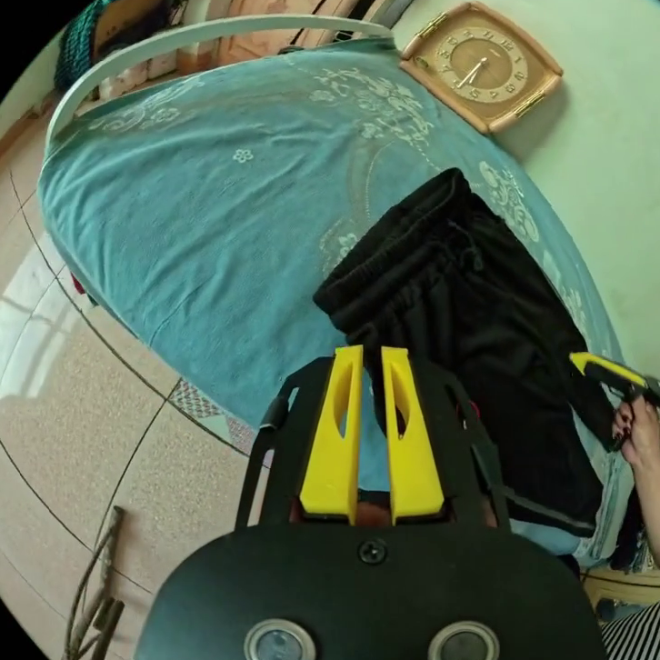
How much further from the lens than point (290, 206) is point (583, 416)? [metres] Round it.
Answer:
Seen from the camera, point (583, 416) lies further off than point (290, 206) by about 0.12 meters.
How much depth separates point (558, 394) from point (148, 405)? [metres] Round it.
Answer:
The depth of point (148, 405) minus the depth of point (558, 394) comes out to 0.26 meters.
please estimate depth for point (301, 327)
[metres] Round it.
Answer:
From the lens, point (301, 327) is about 0.21 meters away.
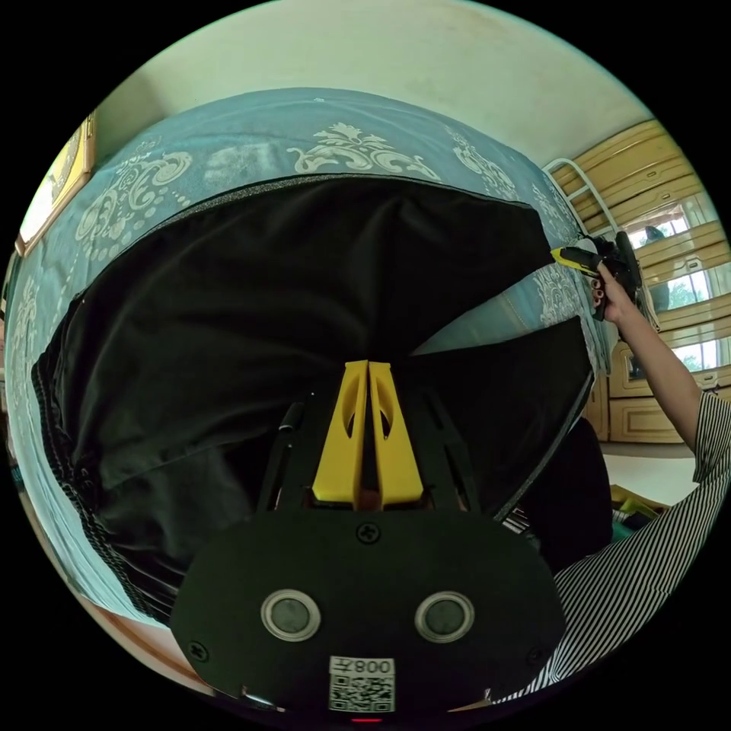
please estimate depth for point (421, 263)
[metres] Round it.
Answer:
From the lens, point (421, 263) is about 0.19 meters away.
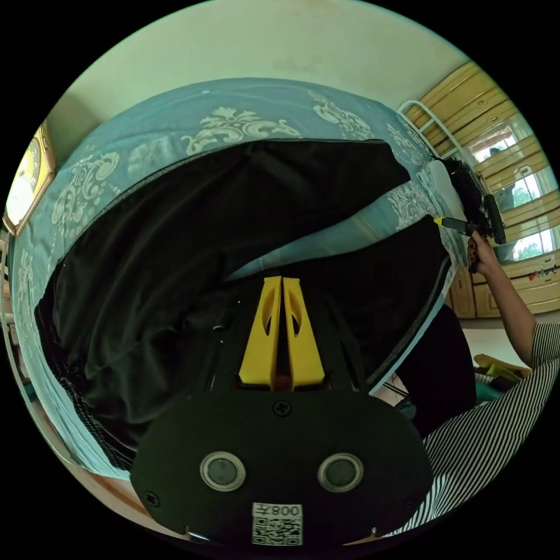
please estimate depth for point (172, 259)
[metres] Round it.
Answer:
From the lens, point (172, 259) is about 0.15 meters away.
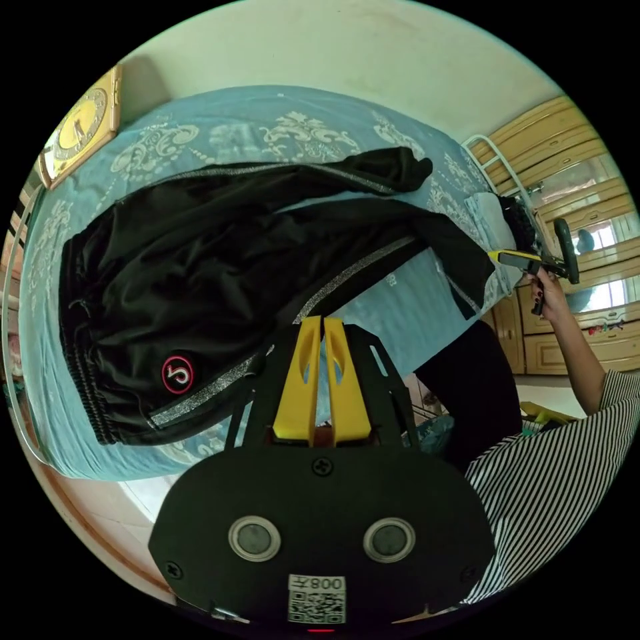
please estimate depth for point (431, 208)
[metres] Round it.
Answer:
From the lens, point (431, 208) is about 0.36 meters away.
